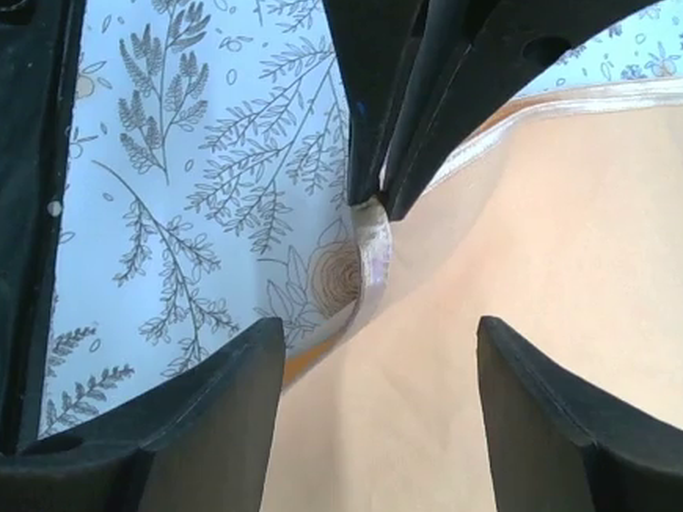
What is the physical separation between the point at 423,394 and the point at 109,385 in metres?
0.118

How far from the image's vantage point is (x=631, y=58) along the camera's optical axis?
0.333 m

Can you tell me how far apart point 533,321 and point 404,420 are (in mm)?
74

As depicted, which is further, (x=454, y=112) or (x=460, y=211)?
(x=460, y=211)

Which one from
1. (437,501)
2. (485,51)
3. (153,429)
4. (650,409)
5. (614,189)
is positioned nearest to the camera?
(153,429)

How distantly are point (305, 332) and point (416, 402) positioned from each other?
0.173 ft

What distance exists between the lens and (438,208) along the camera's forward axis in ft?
0.906

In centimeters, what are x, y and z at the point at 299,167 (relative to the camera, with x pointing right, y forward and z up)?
(-1.8, 26.8, 3.8)

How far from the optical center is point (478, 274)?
0.269 metres

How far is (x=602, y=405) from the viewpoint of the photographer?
3.43 inches

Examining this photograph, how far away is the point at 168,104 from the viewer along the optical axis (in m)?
0.264

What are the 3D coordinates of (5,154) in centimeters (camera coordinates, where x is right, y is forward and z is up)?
(-12.9, 24.4, 3.9)

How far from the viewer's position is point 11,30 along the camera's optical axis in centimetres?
26.1

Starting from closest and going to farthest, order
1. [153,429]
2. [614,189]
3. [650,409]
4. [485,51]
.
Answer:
[153,429]
[485,51]
[650,409]
[614,189]

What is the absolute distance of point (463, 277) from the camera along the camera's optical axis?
268 millimetres

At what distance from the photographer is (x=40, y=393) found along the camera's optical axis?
22.0 cm

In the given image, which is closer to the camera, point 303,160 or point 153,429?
point 153,429

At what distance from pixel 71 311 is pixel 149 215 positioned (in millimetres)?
46

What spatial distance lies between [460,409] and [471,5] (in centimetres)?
18.0

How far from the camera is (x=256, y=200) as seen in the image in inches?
10.19

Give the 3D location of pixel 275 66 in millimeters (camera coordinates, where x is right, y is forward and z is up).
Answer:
(-30, 282, 86)

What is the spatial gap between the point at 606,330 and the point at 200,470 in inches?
9.30
